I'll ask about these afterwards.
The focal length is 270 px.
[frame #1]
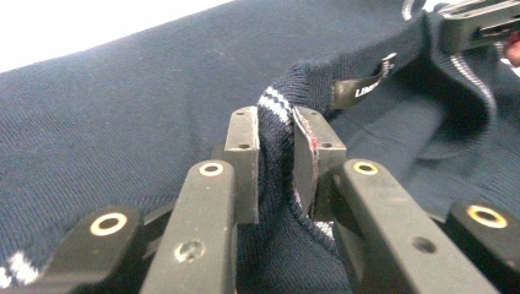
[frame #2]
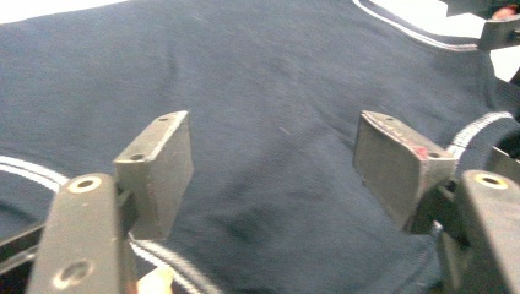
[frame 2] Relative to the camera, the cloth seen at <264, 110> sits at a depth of 201 mm.
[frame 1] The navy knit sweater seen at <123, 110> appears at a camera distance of 165 mm.
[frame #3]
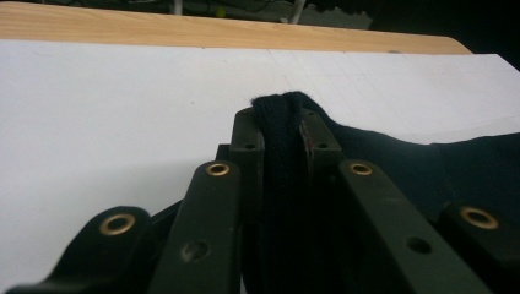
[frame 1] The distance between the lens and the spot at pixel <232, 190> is 69 mm.
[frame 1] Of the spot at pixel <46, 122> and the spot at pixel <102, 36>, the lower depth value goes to the spot at pixel <46, 122>.
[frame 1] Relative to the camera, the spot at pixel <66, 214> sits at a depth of 124 mm.
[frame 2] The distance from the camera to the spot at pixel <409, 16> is 369 mm.
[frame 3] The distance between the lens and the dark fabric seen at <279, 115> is 101 mm.
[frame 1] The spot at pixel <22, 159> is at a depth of 136 mm.
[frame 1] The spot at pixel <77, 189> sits 132 mm from the camera.
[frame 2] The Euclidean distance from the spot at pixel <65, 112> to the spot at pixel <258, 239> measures 146 mm.
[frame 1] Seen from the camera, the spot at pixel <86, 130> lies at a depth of 152 mm.
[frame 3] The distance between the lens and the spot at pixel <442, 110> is 348 mm.
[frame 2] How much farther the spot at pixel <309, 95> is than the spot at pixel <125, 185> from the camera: 148 mm.
